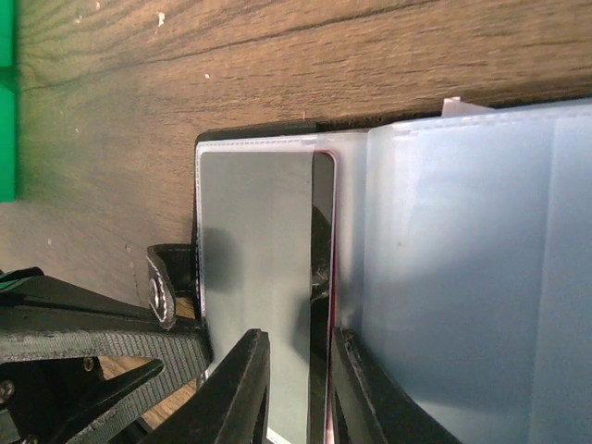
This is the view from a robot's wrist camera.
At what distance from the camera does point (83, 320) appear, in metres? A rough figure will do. 0.12 metres
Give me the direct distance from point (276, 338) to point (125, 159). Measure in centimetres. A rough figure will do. 13 centimetres
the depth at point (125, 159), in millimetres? 181 millimetres
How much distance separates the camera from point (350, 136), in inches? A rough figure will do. 3 inches
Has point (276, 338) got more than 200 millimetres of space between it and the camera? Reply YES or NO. NO
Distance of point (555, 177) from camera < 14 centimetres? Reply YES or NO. YES
